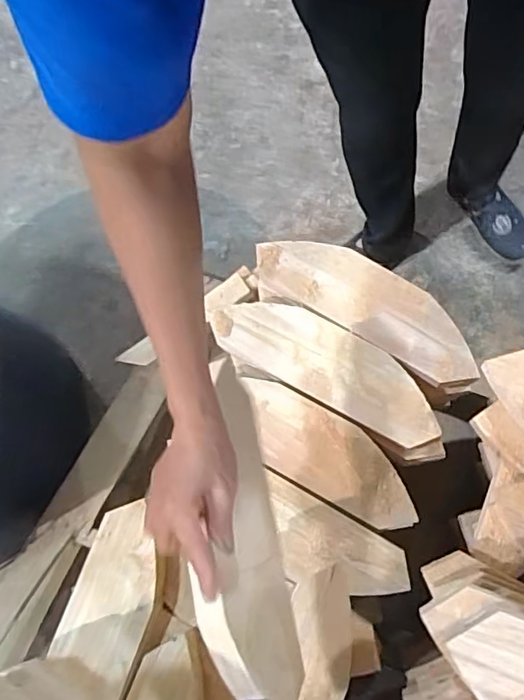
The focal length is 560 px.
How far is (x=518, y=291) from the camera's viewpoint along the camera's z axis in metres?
1.053

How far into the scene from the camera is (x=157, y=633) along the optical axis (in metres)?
0.637

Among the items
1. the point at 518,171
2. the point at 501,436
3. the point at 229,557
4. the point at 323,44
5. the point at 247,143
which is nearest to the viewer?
the point at 229,557

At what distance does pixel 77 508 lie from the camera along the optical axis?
3.330 ft

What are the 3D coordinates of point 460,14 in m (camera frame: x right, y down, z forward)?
(0.434, -0.718, 1.165)

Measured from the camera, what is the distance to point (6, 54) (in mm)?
1484

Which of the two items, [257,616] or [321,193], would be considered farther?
[321,193]

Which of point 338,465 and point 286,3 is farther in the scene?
point 286,3

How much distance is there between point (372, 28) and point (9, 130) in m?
1.054

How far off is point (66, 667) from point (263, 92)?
113.8 centimetres

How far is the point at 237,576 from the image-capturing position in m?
0.497

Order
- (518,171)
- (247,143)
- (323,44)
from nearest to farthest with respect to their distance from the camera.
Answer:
(323,44) → (518,171) → (247,143)

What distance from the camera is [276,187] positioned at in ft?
4.004

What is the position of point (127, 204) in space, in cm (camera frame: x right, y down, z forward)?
(-8.8, -10.0, 41.5)

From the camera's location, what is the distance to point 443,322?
67.8 cm

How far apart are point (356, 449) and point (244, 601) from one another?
0.765 ft

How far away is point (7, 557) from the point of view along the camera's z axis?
1.034 metres

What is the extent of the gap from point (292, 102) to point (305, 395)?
84.4 centimetres

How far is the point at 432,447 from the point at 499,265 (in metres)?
0.567

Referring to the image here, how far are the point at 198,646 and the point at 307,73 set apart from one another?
1169 mm

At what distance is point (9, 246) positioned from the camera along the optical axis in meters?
1.308

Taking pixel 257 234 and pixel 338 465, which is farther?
pixel 257 234

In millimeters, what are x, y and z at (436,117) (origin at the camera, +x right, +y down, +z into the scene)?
(398, -516, 1214)
